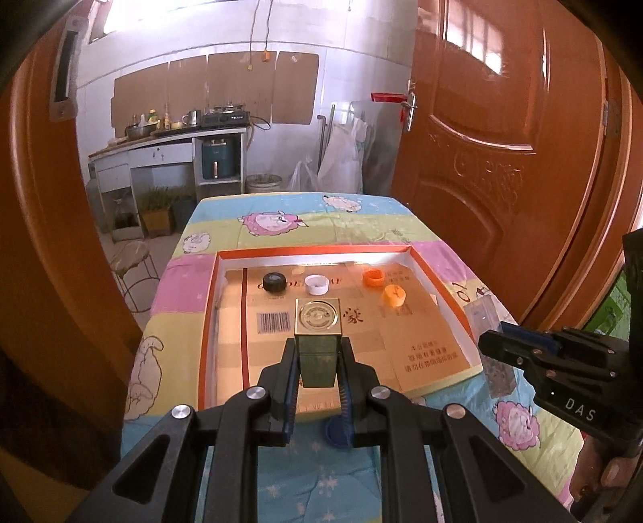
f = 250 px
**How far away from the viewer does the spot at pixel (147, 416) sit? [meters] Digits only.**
0.162

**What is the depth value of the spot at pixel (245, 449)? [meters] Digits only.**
0.053

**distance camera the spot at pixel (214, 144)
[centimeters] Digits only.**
137.4

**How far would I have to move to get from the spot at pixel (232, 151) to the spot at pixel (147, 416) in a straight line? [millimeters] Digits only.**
1684

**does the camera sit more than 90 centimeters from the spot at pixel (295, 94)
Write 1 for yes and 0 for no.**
1

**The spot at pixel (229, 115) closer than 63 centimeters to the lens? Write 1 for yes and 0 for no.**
0

